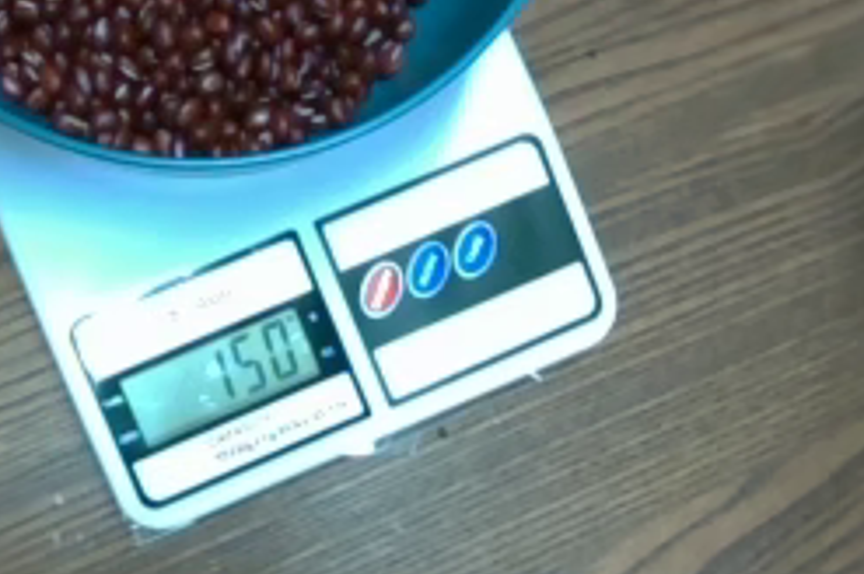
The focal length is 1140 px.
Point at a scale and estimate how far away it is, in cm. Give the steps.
Location: (288, 306)
Endpoints: (43, 321), (549, 126)
Size in pixels = sqrt((549 - 43)^2 + (321 - 126)^2) = 542 px
Real size: about 15.2 cm
Distance from the camera = focal length * real size / size in pixels = 1140 * 15.2 / 542 = 32.0 cm
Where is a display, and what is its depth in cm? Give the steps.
Location: (218, 379)
Endpoints: (135, 416), (305, 340)
Size in pixels = sqrt((305 - 135)^2 + (416 - 340)^2) = 186 px
Real size: about 5.1 cm
Distance from the camera = focal length * real size / size in pixels = 1140 * 5.1 / 186 = 31.3 cm
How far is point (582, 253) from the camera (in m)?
0.323
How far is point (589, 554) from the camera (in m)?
0.336
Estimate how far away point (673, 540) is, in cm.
33.8
